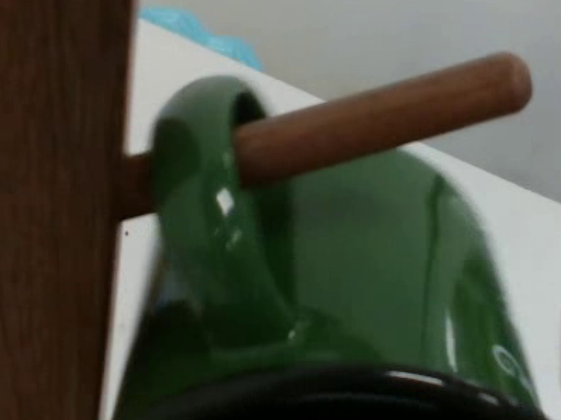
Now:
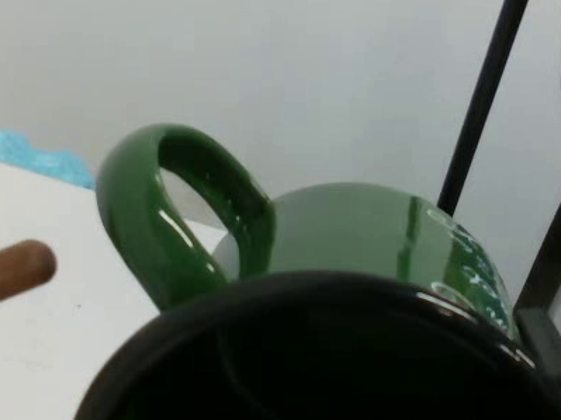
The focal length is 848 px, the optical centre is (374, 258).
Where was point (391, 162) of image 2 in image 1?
[554, 88]
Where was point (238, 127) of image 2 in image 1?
[398, 34]
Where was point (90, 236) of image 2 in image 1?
hidden
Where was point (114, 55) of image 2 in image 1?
out of view
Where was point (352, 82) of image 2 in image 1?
out of view
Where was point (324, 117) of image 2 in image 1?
[490, 32]
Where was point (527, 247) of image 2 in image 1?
out of view
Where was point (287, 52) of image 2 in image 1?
out of view
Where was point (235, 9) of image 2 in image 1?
out of view
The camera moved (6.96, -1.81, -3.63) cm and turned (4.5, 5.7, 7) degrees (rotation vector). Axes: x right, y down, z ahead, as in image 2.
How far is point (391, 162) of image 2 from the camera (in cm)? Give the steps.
Match in image 1: (554, 88)
Lens distortion: small
With the camera's turn undone = (554, 88) rotated by (-4.5, -5.7, -7) degrees = (448, 143)
Parallax in x = 448 - 391 = 57 px
Pixels from centre = 448 - 374 = 74 px
Depth = (focal length · move right - pixels from centre · move ahead) / parallax = (848 · 6.96 - 74 · (-3.63)) / 57 = (5902.08 - (-268.62)) / 57 = 6170.7 / 57 = 108.3 cm
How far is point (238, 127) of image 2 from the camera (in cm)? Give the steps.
Match in image 1: (398, 34)
Lens distortion: small
With the camera's turn undone = (398, 34) rotated by (-4.5, -5.7, -7) degrees = (291, 107)
Parallax in x = 291 - 238 = 53 px
Pixels from centre = 291 - 374 = -83 px
Depth = (focal length · move right - pixels from centre · move ahead) / parallax = (848 · 6.96 - (-83) · (-3.63)) / 53 = (5902.08 - 301.29) / 53 = 5600.79 / 53 = 105.7 cm
